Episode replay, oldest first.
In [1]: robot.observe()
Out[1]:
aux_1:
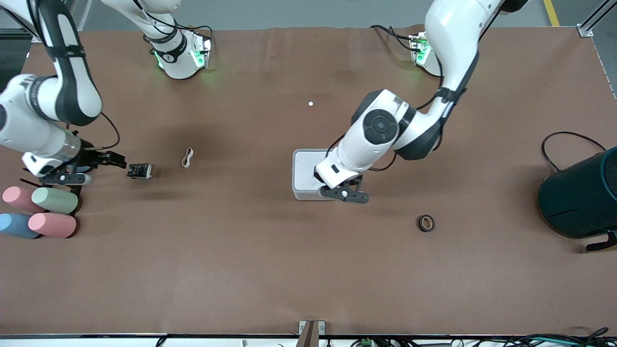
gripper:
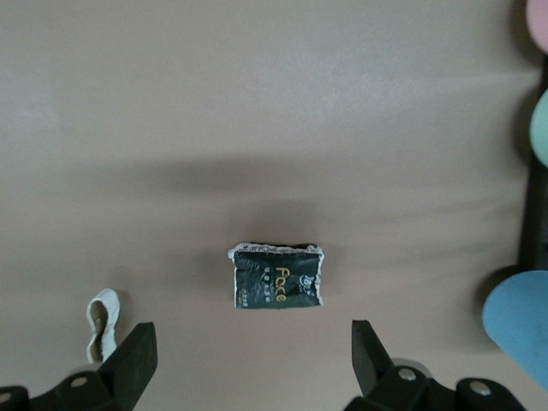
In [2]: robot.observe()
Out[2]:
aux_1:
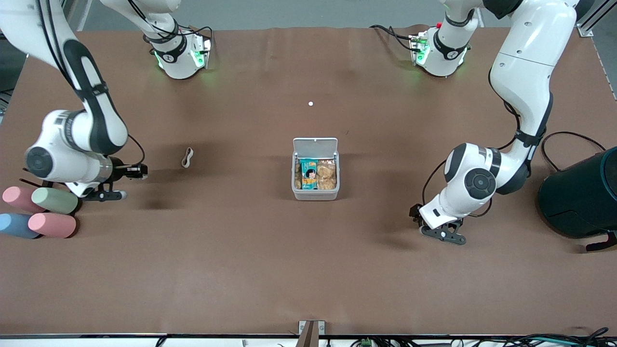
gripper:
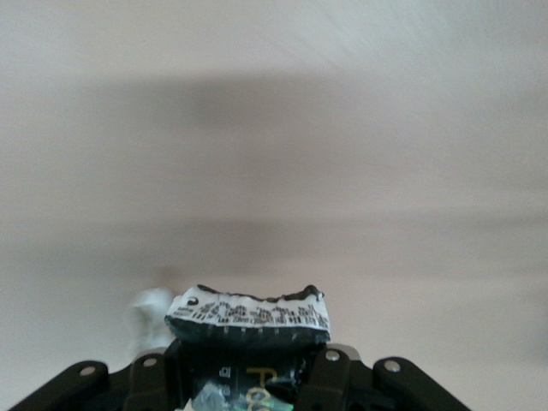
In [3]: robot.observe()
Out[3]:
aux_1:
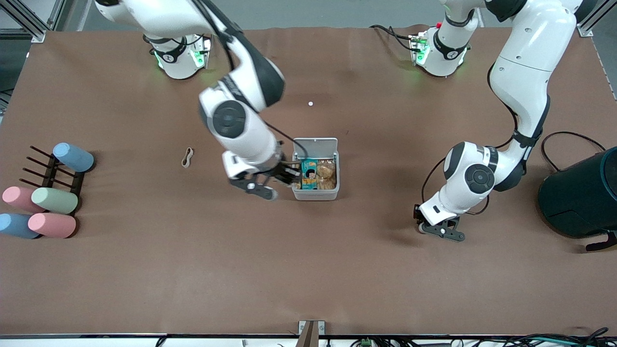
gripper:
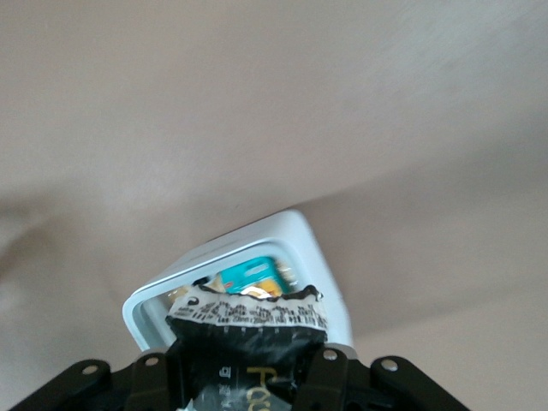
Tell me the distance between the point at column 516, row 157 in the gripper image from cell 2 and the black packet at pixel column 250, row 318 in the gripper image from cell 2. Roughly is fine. Roughly 21 centimetres
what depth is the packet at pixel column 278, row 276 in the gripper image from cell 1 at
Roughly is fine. Roughly 27 centimetres
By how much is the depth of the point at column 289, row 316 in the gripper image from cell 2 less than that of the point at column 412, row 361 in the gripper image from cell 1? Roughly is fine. 20 centimetres
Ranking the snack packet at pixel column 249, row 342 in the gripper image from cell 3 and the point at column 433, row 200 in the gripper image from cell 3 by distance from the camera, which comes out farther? The point at column 433, row 200 in the gripper image from cell 3
